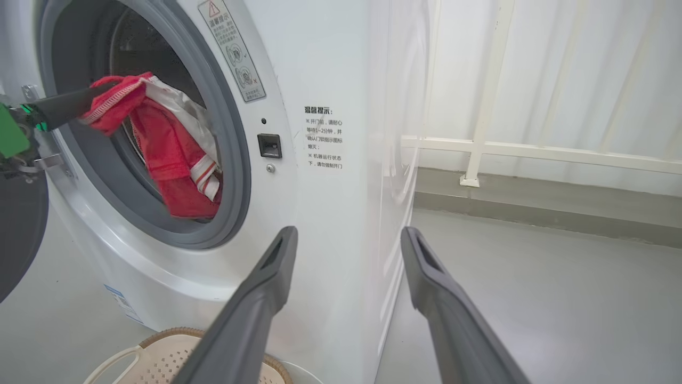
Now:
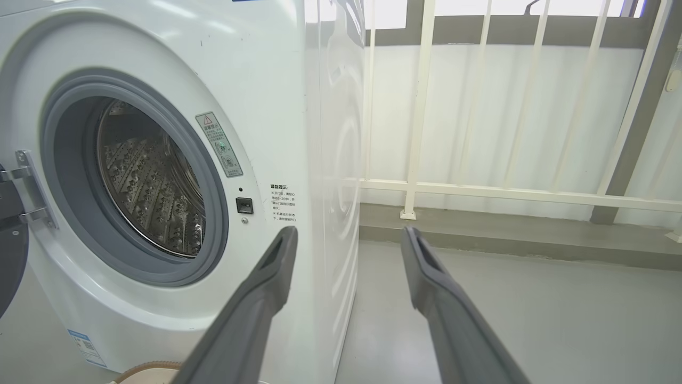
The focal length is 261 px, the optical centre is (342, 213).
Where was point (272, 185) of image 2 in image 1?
[306, 108]
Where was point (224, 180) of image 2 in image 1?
[241, 106]
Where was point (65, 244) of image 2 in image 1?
[86, 195]
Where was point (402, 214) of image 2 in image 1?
[462, 180]
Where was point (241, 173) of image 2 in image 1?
[263, 94]
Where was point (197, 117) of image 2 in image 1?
[200, 6]
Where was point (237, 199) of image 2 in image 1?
[260, 137]
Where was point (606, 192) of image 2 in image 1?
out of view
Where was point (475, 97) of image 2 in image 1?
[572, 32]
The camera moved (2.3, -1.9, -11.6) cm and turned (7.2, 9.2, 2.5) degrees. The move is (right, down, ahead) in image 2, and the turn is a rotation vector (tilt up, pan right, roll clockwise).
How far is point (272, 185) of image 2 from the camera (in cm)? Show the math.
Same point in image 1: (306, 108)
Lens distortion: small
Without the rotation = (306, 108) rotated by (-7.2, -9.2, -2.5) degrees = (260, 144)
Parallax in y = 144 - 185 = -41 px
Pixels from centre = 144 - 213 = -69 px
Depth = (focal length * move down - pixels from centre * move ahead) / parallax = (261 * (-1.9) - (-69) * (-11.6)) / (-41) = (-495.9 - 800.4) / (-41) = -1296.3 / (-41) = 31.6 cm
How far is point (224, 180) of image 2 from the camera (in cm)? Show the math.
Same point in image 1: (241, 106)
Lens distortion: small
Without the rotation = (241, 106) rotated by (-7.2, -9.2, -2.5) degrees = (191, 141)
Parallax in y = 141 - 180 = -39 px
Pixels from centre = 141 - 213 = -72 px
Depth = (focal length * move down - pixels from centre * move ahead) / parallax = (261 * (-1.9) - (-72) * (-11.6)) / (-39) = (-495.9 - 835.2) / (-39) = -1331.1 / (-39) = 34.1 cm
